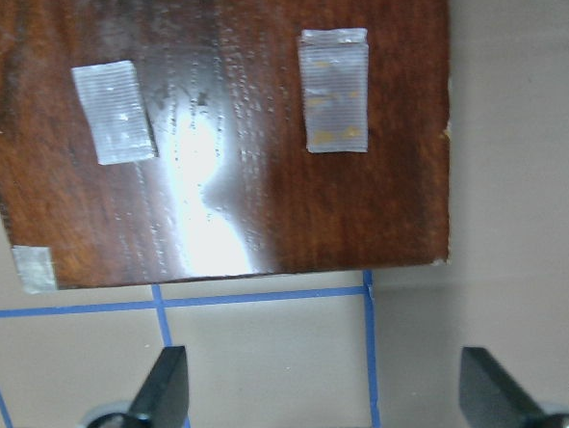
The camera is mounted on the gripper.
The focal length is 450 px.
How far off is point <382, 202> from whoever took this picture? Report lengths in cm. ~26.0 cm.
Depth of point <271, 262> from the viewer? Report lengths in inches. ~10.9 in.
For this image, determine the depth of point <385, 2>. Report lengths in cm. ~22.3 cm.
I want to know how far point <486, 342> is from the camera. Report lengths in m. ~0.529 m.
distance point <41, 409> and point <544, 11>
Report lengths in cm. ~73.3 cm.
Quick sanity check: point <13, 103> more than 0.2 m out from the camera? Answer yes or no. Yes.
